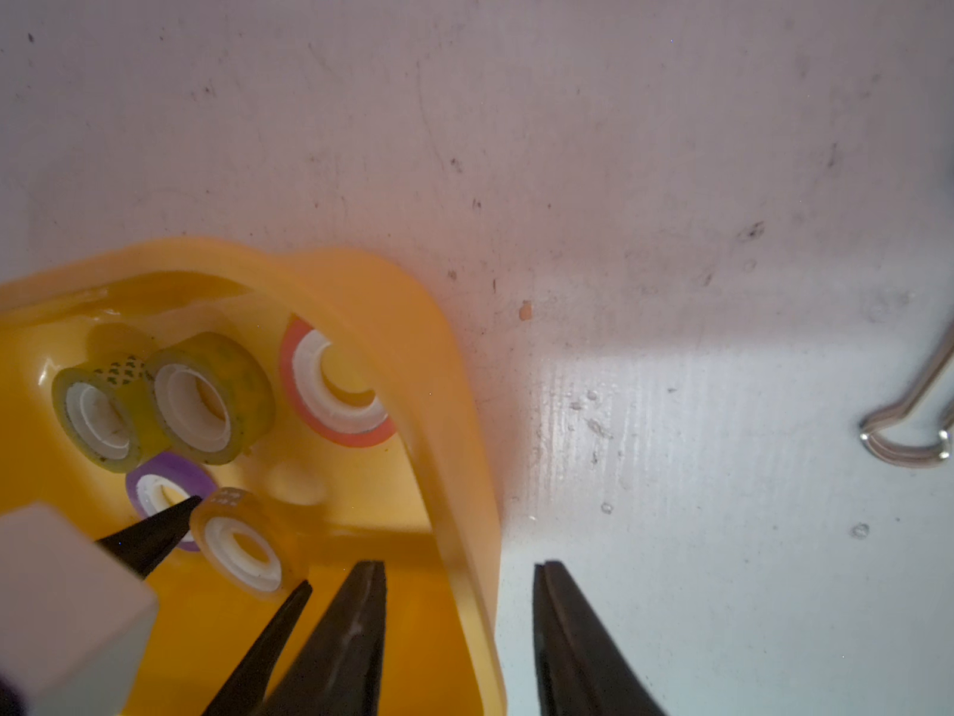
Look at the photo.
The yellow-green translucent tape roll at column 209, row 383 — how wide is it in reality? 4.7 centimetres
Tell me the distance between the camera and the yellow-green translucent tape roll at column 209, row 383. 15.2 centimetres
